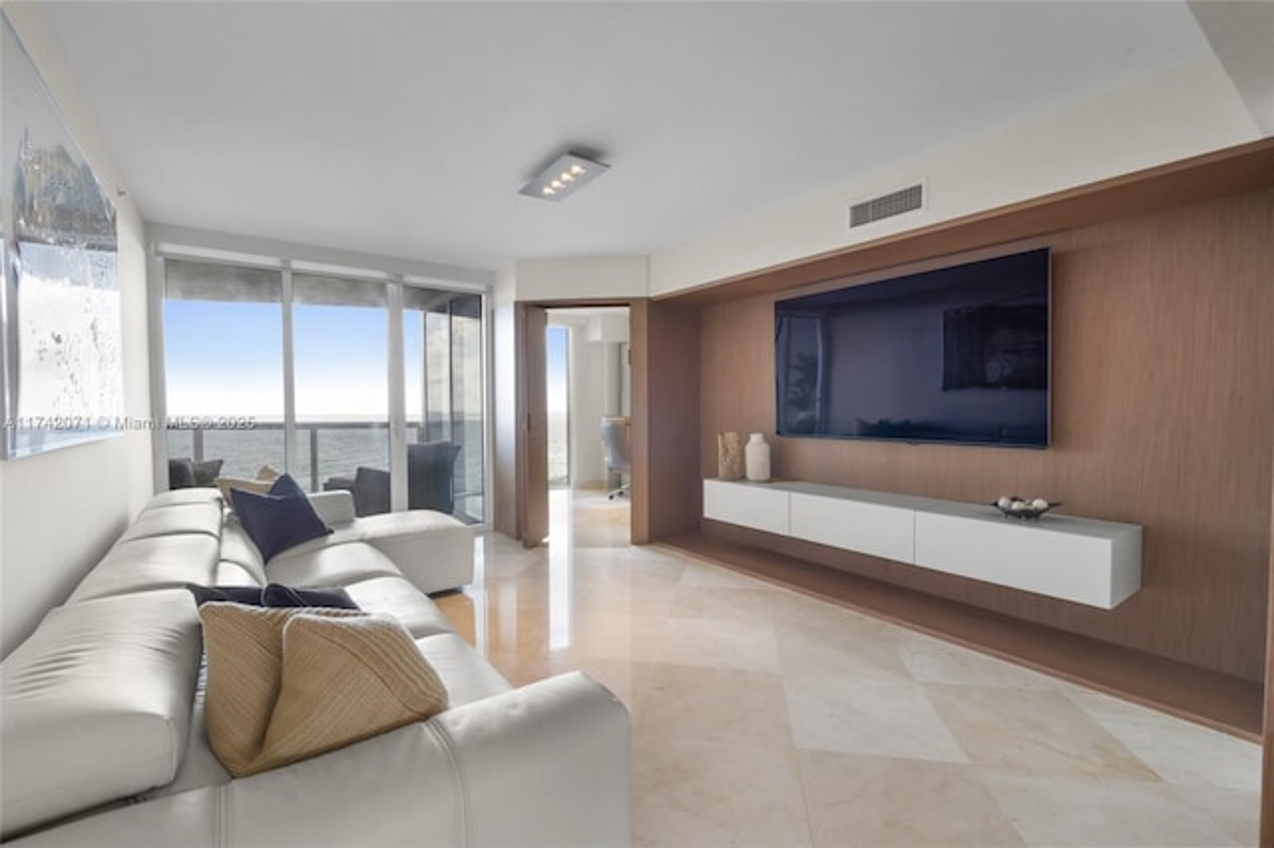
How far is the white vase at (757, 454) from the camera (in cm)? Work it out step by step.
Opposite edges: (757, 432), (758, 482)
Real span ≈ 35.7 cm
Apparent span = √((758 − 757)² + (482 − 432)²) = 50 px
Focal length ≈ 580 px
Distance from the camera = focal length × real span / apparent span = 580 × 35.7 / 50 = 414.1 cm
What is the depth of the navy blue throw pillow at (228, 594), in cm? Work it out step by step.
Opposite edges: (191, 593), (262, 594)
Real span ≈ 17.3 cm
Apparent span = √((262 − 191)² + (594 − 593)²) = 71 px
Distance from the camera = focal length × real span / apparent span = 580 × 17.3 / 71 = 141.3 cm
